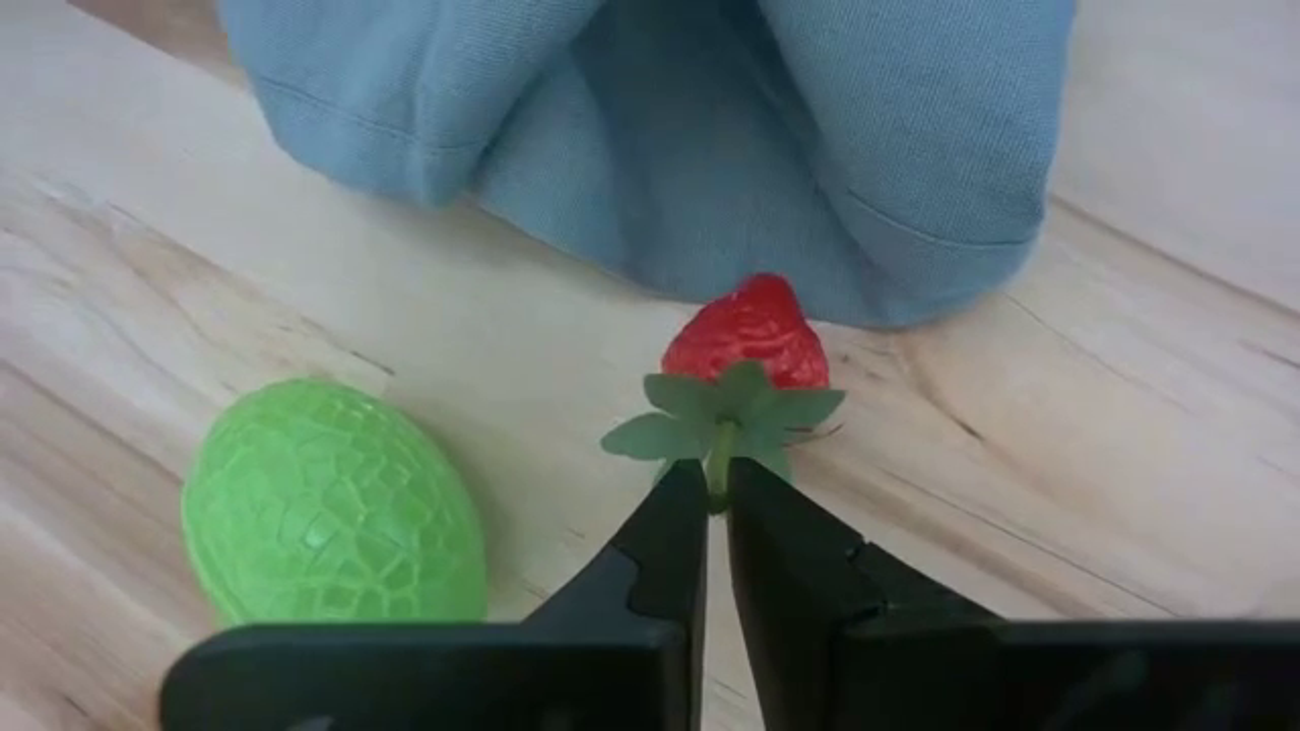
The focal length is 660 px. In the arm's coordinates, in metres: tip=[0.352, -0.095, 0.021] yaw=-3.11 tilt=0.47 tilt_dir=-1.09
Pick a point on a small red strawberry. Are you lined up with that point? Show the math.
Small red strawberry: at (750, 329)
Going straight down, the gripper lands at: (735, 466)
Error right in the image ≈ 0.005 m
Error up in the image ≈ 0.026 m
Image right, in the arm's axes = (cos(yaw), sin(yaw)) = (cos(-3.11), sin(-3.11)) = (-1.000, -0.032)
Image up, in the arm's axes = (-sin(yaw), cos(yaw)) = (0.032, -1.000)
Move = error right · image right + error up · image up = 0.005 · (-1.000, -0.032) + 0.026 · (0.032, -1.000) = (-0.004, -0.026) m
Target = tip + move = (0.352, -0.095) + (-0.004, -0.026) = (0.348, -0.121) m
Distance to move = √((-0.004)² + (-0.026)²) = 0.026 m
Lined up (within 0.02 m)? 0.026 ≥ 0.02, so no
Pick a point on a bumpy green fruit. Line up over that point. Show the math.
Bumpy green fruit: at (336, 510)
Going straight down, the gripper lands at: (735, 466)
Error right in the image ≈ -0.065 m
Error up in the image ≈ -0.006 m
Image right, in the arm's axes = (cos(yaw), sin(yaw)) = (cos(-3.11), sin(-3.11)) = (-1.000, -0.032)
Image up, in the arm's axes = (-sin(yaw), cos(yaw)) = (0.032, -1.000)
Move = error right · image right + error up · image up = -0.065 · (-1.000, -0.032) + (-0.006) · (0.032, -1.000) = (0.065, 0.008) m
Target = tip + move = (0.352, -0.095) + (0.065, 0.008) = (0.417, -0.087) m
Distance to move = √(0.065² + 0.008²) = 0.065 m
Lined up already (within 0.02 m)? 0.065 ≥ 0.02, so no
